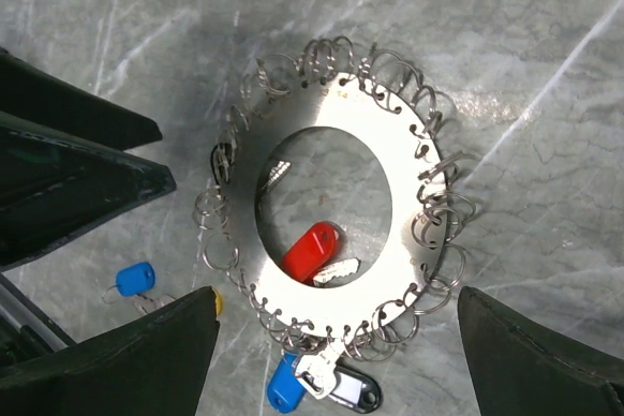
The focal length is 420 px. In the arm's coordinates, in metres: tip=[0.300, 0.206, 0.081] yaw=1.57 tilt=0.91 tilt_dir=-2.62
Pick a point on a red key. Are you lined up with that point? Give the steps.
Red key: pixel (313, 251)
Going straight down, the gripper lands at: (415, 269)
Error right in the image ≈ -0.059 m
Error up in the image ≈ 0.005 m
Image right, in the arm's axes = (cos(yaw), sin(yaw)) = (cos(1.57), sin(1.57)) = (0.001, 1.000)
Image up, in the arm's axes = (-sin(yaw), cos(yaw)) = (-1.000, 0.001)
Move = error right · image right + error up · image up = -0.059 · (0.001, 1.000) + 0.005 · (-1.000, 0.001) = (-0.005, -0.059) m
New position = tip + move = (0.300, 0.206) + (-0.005, -0.059) = (0.295, 0.147) m
Distance to move = √((-0.005)² + (-0.059)²) = 0.059 m
Lined up (within 0.02 m)? 0.059 ≥ 0.02, so no
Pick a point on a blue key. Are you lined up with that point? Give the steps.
Blue key: pixel (284, 388)
Going straight down, the gripper lands at: (415, 269)
Error right in the image ≈ -0.081 m
Error up in the image ≈ -0.080 m
Image right, in the arm's axes = (cos(yaw), sin(yaw)) = (cos(1.57), sin(1.57)) = (0.001, 1.000)
Image up, in the arm's axes = (-sin(yaw), cos(yaw)) = (-1.000, 0.001)
Move = error right · image right + error up · image up = -0.081 · (0.001, 1.000) + (-0.080) · (-1.000, 0.001) = (0.080, -0.081) m
New position = tip + move = (0.300, 0.206) + (0.080, -0.081) = (0.380, 0.125) m
Distance to move = √(0.080² + (-0.081)²) = 0.114 m
Lined up (within 0.02 m)? 0.114 ≥ 0.02, so no
